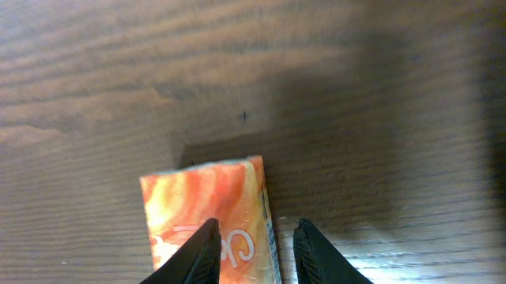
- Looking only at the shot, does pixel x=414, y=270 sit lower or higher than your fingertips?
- lower
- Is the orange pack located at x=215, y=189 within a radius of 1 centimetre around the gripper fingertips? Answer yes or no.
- no
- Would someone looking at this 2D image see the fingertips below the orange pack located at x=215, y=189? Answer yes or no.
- yes
